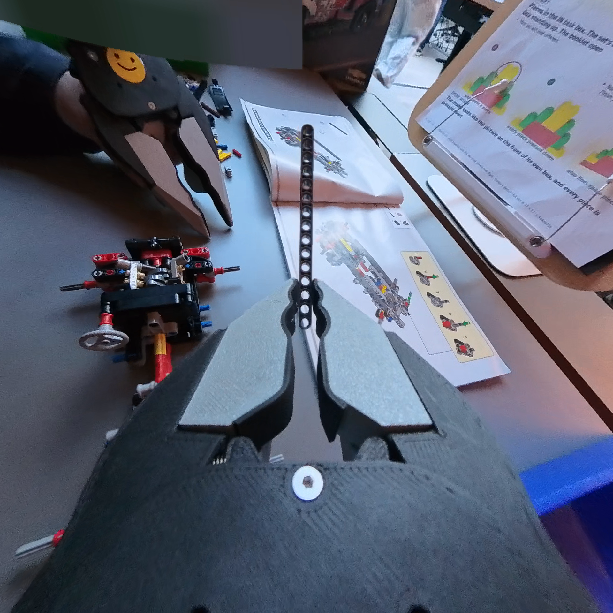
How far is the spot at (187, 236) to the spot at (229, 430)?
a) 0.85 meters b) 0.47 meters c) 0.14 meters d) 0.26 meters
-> d) 0.26 meters
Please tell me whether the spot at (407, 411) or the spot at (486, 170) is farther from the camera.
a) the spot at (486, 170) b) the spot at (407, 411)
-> a) the spot at (486, 170)
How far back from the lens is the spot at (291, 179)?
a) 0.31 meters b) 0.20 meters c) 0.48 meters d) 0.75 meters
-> a) 0.31 meters
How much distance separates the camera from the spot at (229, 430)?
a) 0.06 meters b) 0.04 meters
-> a) 0.06 meters
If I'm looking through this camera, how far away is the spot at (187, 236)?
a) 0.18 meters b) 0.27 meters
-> b) 0.27 meters
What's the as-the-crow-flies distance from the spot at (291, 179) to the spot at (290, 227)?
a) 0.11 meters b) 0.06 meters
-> b) 0.06 meters
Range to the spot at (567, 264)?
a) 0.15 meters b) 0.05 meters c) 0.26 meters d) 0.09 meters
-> c) 0.26 meters
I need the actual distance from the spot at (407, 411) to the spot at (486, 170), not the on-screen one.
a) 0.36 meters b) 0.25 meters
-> a) 0.36 meters
